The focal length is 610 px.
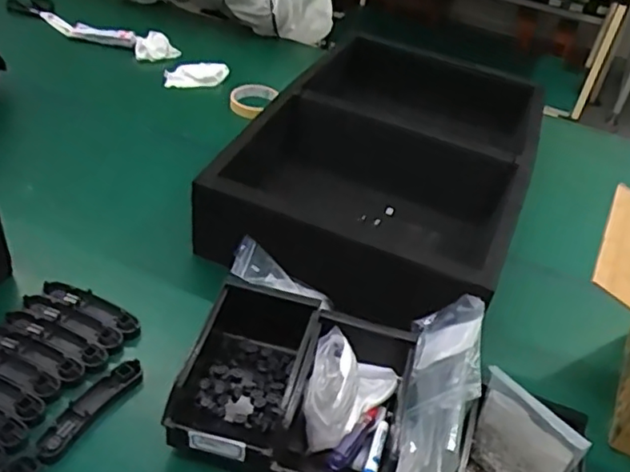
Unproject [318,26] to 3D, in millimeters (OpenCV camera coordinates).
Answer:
(9, -557, 1610)

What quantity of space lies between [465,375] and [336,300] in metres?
0.199

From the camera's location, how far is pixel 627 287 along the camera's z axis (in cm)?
55.0

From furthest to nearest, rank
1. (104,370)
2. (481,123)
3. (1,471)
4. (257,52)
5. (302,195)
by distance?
(257,52), (481,123), (302,195), (104,370), (1,471)

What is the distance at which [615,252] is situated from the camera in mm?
574

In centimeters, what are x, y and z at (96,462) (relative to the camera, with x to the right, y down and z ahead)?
(-21.4, 22.2, 59.5)

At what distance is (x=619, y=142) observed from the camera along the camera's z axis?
1.281 m

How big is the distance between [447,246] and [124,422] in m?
0.464

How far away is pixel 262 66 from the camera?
1.274 metres

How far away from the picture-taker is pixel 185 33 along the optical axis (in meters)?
1.307

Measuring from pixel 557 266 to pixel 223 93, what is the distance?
0.663 m

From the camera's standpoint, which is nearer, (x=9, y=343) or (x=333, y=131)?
(x=9, y=343)

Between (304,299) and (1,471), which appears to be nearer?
(1,471)

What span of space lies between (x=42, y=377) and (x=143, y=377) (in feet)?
0.326

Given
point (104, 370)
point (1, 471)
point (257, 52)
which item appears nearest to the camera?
point (1, 471)

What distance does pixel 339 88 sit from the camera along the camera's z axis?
1.010m

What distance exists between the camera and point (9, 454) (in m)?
0.545

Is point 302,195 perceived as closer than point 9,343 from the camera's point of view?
No

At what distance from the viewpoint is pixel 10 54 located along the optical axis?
103.5 cm

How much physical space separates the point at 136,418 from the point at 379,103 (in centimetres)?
66.9

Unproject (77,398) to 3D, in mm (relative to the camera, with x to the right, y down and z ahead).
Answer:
(-234, 160, 598)

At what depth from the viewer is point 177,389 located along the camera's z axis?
0.542 meters

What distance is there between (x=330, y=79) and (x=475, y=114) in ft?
1.112
